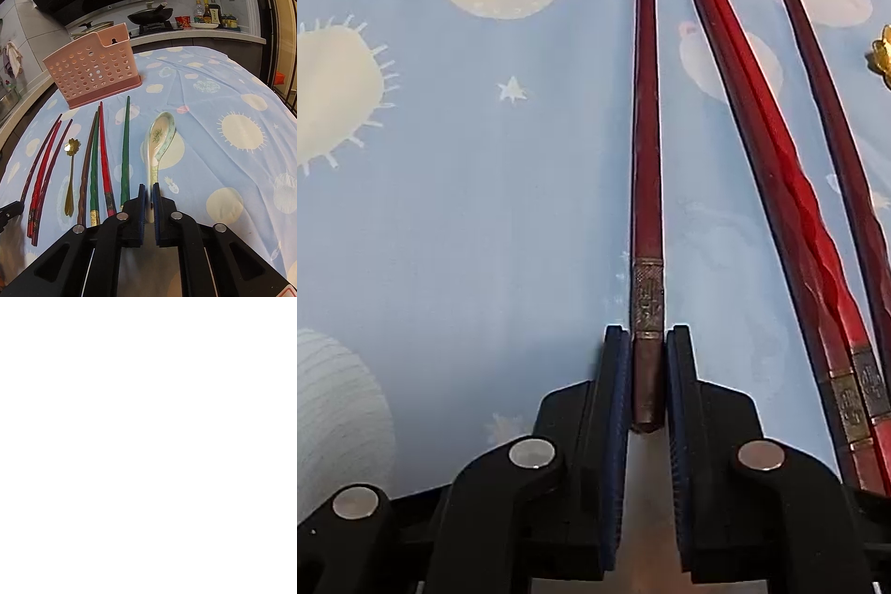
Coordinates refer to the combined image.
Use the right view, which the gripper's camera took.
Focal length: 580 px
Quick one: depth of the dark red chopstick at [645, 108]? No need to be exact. Approx. 158 mm.
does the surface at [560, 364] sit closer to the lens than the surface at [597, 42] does Yes.
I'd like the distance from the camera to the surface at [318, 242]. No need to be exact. Approx. 136 mm.
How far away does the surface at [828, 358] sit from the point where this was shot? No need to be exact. Approx. 130 mm.
